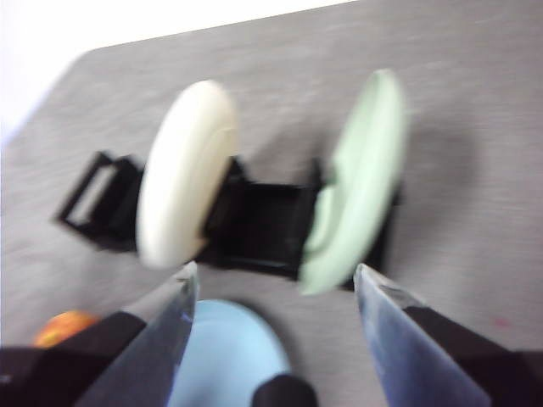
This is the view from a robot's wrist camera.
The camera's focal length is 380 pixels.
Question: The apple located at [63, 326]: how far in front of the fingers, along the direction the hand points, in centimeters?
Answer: 20 centimeters

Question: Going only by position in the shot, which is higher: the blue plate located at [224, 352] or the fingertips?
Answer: The fingertips

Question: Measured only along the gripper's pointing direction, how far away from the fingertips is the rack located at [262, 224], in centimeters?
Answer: 30 centimeters

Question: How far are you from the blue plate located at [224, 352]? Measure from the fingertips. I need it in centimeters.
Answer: 28 centimeters

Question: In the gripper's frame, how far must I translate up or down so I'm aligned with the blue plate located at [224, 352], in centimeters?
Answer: 20 centimeters down

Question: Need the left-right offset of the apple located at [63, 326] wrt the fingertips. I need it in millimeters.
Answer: 218 millimeters to the left

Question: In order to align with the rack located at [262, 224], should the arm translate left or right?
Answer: Left

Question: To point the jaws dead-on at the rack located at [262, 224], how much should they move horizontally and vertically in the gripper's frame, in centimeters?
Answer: 2 centimeters to the left; 12 centimeters down

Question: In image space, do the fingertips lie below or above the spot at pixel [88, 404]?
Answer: Above

